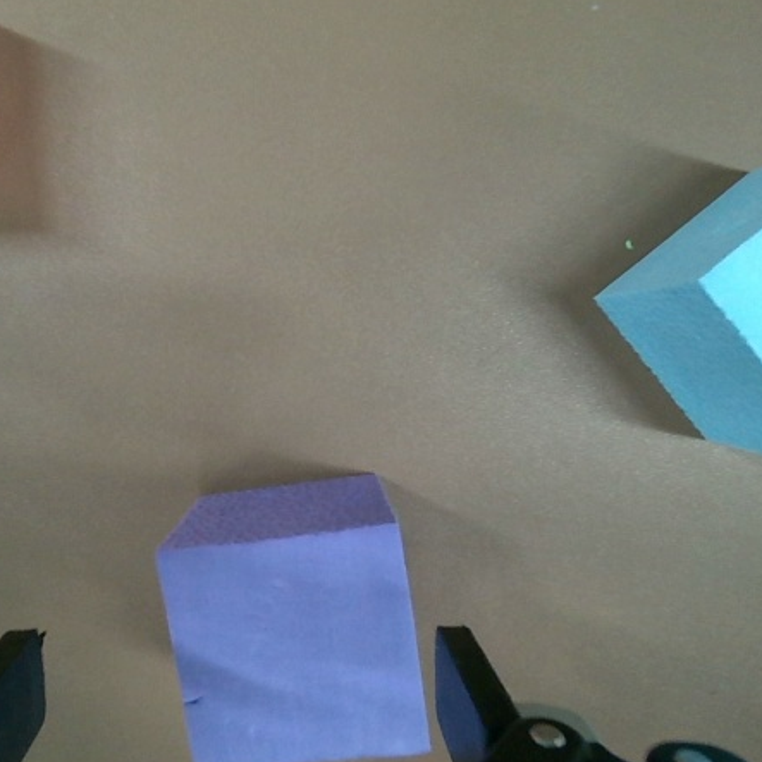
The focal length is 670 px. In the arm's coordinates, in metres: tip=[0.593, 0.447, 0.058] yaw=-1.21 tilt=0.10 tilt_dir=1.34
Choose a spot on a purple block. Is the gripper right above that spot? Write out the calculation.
Purple block: pixel (289, 645)
Spot straight below the gripper: (239, 638)
Gap right in the picture ≈ 0.013 m
Gap up in the picture ≈ 0.000 m
Picture right, in the arm's axes = (cos(yaw), sin(yaw)) = (cos(-1.21), sin(-1.21)) = (0.353, -0.936)
Picture up, in the arm's axes = (-sin(yaw), cos(yaw)) = (0.936, 0.353)
Move = gap right · picture right + gap up · picture up = 0.013 · (0.353, -0.936) + 0.000 · (0.936, 0.353) = (0.005, -0.012) m
Goal = tip + move = (0.593, 0.447) + (0.005, -0.012) = (0.598, 0.435) m
Length of the move = √(0.005² + (-0.012)²) = 0.013 m
Lined up (within 0.02 m)? 0.013 < 0.02, so yes
